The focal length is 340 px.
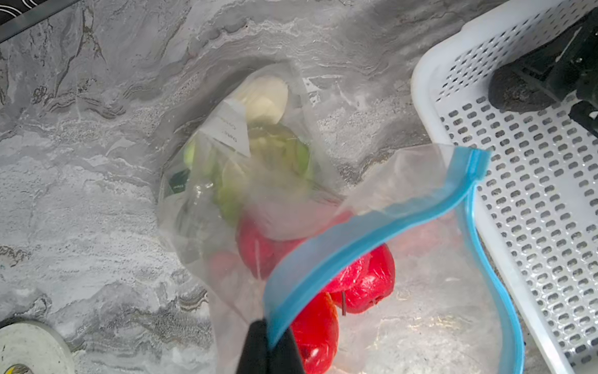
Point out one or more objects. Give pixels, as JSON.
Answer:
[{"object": "zipper", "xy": [384, 232]}, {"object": "zip-top bag", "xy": [196, 206]}]

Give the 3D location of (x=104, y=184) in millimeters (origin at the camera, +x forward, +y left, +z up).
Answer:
(387, 229, 4)

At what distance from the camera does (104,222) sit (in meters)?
0.386

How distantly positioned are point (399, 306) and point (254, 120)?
23.2 centimetres

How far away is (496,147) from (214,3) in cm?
34.9

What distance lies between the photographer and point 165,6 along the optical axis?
391 mm

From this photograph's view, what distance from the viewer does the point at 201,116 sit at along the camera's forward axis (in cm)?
38.7

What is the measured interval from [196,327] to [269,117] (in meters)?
0.225

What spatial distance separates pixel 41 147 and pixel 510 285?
49.2 centimetres

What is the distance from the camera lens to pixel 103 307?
0.383m

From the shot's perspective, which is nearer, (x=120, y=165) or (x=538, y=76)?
(x=538, y=76)

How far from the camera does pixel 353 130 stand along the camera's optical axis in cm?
38.1

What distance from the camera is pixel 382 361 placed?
0.375 metres

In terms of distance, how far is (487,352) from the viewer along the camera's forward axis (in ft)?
1.221

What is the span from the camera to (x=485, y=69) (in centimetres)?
33.9

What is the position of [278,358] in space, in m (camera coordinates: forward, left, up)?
(0.084, 0.005, -0.037)

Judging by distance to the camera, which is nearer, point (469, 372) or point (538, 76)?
point (538, 76)
